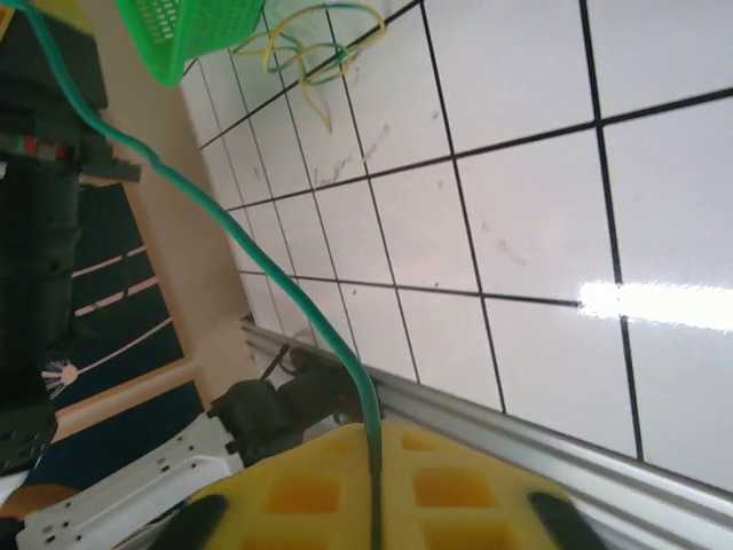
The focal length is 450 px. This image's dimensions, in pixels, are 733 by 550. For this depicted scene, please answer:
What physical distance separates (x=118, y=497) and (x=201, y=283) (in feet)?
1.374

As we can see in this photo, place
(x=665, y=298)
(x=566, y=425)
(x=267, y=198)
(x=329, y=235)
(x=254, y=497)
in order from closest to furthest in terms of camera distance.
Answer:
(x=254, y=497) → (x=665, y=298) → (x=566, y=425) → (x=329, y=235) → (x=267, y=198)

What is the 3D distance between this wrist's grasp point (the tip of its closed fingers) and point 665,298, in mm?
203

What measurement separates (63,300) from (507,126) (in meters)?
0.277

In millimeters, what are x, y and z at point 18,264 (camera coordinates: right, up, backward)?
(-180, 8, -232)

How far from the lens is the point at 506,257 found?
0.981ft

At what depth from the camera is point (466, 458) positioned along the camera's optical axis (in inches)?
2.86

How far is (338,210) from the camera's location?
1.449ft

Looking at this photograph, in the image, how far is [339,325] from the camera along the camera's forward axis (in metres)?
0.525

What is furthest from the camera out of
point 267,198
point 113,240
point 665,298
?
point 113,240

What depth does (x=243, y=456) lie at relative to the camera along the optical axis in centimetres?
47.8

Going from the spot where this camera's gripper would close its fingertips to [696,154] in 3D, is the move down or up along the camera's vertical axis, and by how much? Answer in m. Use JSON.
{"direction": "up", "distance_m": 0.090}

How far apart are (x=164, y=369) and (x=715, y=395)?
751 millimetres

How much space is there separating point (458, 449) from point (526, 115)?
0.228m

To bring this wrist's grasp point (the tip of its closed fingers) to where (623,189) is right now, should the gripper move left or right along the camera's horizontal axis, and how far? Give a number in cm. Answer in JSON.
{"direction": "right", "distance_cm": 12.8}

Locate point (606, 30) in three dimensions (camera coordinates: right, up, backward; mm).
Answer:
(112, 116, -208)

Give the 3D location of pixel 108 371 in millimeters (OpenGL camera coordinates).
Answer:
(-409, -146, -712)

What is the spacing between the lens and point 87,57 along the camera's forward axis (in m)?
0.230

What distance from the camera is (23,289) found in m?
0.238

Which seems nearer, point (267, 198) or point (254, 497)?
point (254, 497)

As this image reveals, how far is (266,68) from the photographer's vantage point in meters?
0.451

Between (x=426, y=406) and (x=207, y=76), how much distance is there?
1.598 ft

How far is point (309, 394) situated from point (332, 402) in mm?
31

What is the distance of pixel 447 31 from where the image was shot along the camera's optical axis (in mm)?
276

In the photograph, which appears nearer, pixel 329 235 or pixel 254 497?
pixel 254 497

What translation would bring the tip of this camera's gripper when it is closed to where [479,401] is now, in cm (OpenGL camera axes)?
(9.1, -6.6, -27.8)

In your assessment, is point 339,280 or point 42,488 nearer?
point 339,280
